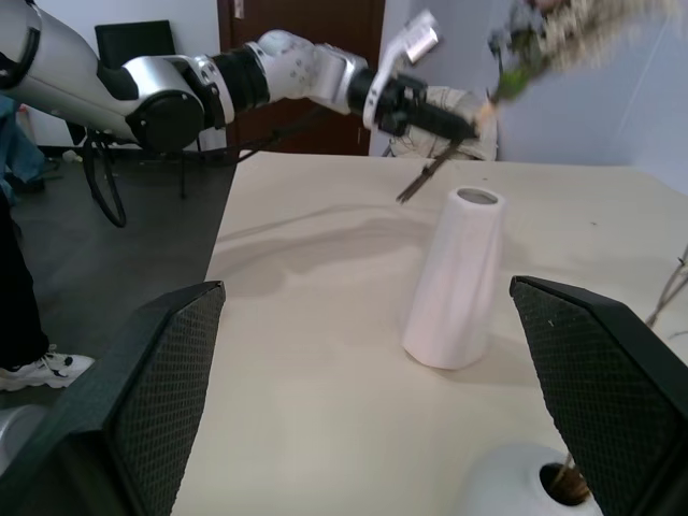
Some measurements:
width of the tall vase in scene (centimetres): 6
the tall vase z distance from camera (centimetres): 32
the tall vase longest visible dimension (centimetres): 15
